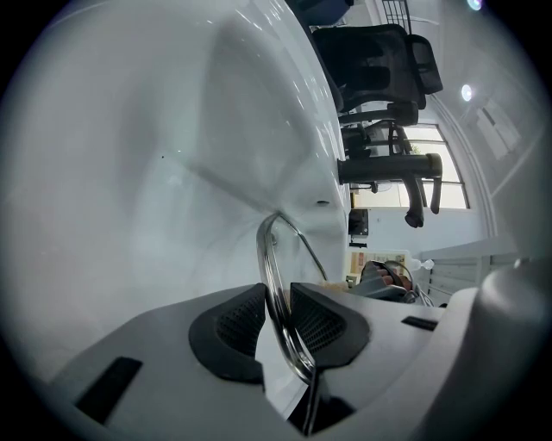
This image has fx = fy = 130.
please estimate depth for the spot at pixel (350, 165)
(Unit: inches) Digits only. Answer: 7.2
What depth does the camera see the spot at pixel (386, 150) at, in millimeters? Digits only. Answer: 3287
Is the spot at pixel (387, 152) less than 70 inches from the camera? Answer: no
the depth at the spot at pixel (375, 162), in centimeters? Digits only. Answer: 16.2
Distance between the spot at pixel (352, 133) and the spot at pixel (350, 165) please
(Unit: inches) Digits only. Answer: 51.9
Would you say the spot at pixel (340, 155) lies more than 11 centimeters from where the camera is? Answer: yes
